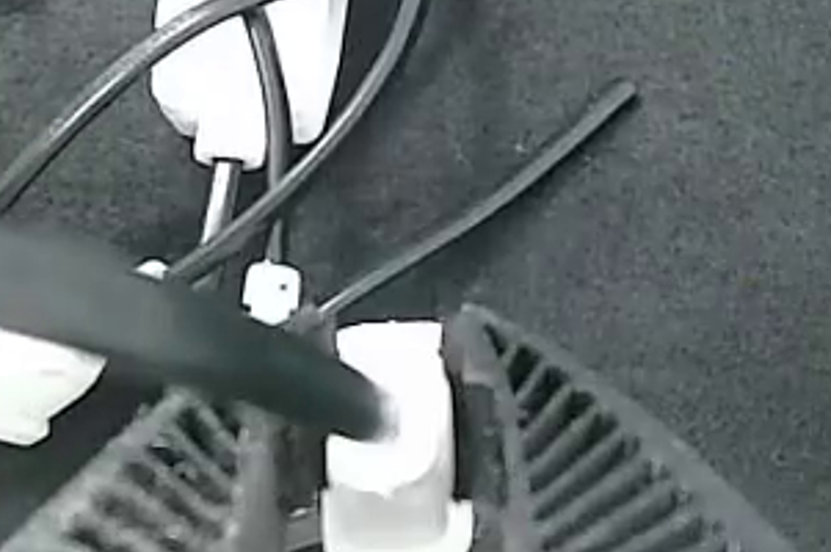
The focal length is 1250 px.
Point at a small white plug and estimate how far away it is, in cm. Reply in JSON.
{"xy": [382, 481], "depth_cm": 11.7}
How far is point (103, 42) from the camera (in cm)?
23.7
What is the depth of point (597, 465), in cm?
10.5
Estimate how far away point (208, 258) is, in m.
0.21
